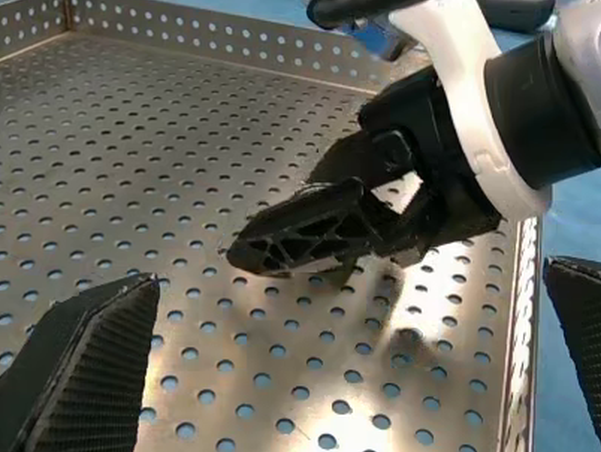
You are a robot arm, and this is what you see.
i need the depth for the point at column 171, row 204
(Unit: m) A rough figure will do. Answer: 0.34 m
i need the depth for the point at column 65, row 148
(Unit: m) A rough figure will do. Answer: 0.37 m
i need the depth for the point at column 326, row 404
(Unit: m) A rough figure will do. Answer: 0.23 m
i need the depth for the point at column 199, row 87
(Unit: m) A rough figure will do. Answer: 0.47 m
